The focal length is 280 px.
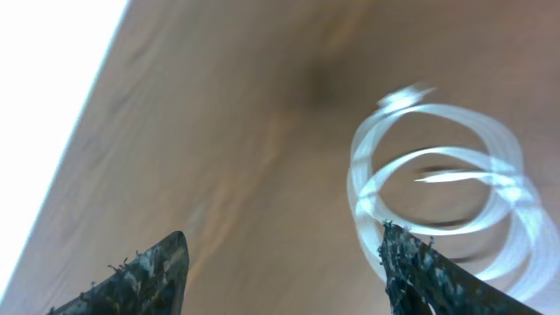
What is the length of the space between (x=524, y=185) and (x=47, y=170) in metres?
0.61

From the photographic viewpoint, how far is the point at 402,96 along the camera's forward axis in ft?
0.76

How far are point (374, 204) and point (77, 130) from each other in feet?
1.57

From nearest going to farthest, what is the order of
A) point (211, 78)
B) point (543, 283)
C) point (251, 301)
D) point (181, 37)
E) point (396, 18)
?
point (543, 283) < point (396, 18) < point (251, 301) < point (211, 78) < point (181, 37)

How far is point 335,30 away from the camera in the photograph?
26.5cm

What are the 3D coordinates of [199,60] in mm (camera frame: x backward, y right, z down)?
(-347, -96, -117)

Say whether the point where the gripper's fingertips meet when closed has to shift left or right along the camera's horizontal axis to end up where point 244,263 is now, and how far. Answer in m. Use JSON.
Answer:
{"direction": "left", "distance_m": 0.034}

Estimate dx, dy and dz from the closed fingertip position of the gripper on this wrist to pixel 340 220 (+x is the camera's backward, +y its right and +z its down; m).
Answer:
(-0.153, 0.056, 0.022)

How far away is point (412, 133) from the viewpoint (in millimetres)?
226

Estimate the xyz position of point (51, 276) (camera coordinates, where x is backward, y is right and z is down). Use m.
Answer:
(-0.466, -0.375, 0.200)

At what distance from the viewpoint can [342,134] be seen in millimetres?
253

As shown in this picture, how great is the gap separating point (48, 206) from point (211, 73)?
0.40m

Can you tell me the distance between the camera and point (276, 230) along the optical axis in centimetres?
27.7

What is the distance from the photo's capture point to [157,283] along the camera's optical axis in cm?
7.2

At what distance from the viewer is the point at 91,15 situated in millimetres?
393

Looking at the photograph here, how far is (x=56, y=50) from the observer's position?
1.264ft

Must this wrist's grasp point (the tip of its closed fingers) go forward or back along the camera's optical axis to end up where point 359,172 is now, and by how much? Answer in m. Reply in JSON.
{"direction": "forward", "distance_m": 0.149}

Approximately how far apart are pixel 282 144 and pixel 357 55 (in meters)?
0.11

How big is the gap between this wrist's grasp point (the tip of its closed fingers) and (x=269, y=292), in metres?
0.21

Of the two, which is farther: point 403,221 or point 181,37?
point 181,37

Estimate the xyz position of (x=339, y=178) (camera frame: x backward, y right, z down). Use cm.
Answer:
(-25.1, 5.5, 1.9)

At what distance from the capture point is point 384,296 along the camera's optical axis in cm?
22.5

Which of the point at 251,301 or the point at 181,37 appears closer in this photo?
the point at 251,301

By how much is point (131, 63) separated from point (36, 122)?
0.17 m

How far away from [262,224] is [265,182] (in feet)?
0.14

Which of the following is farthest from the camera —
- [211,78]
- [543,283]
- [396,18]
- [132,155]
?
[132,155]

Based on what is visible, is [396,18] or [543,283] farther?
[396,18]
